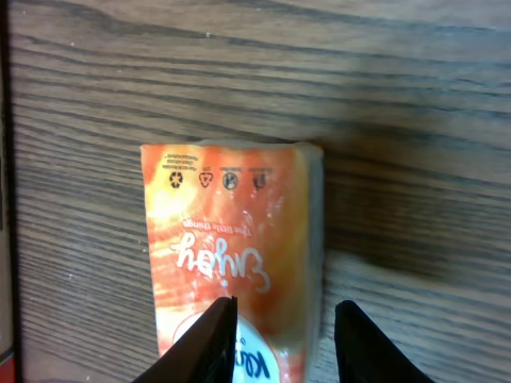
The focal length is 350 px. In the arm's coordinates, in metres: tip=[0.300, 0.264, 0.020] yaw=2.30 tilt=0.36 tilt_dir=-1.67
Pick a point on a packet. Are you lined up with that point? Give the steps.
Packet: pixel (233, 192)
Going straight down, the gripper lands at: (287, 316)
Offset right in the image ≈ -0.015 m
Offset up in the image ≈ 0.034 m
Image right, in the arm's axes = (cos(yaw), sin(yaw)) = (cos(2.30), sin(2.30)) = (-0.666, 0.746)
Image up, in the arm's axes = (-sin(yaw), cos(yaw)) = (-0.746, -0.666)
Move = offset right × image right + offset up × image up = -0.015 × (-0.666, 0.746) + 0.034 × (-0.746, -0.666) = (-0.015, -0.034) m
New position = tip + move = (0.300, 0.264) + (-0.015, -0.034) = (0.285, 0.230) m
Distance to move = √((-0.015)² + (-0.034)²) = 0.037 m
Lined up (within 0.02 m)? 0.037 ≥ 0.02, so no
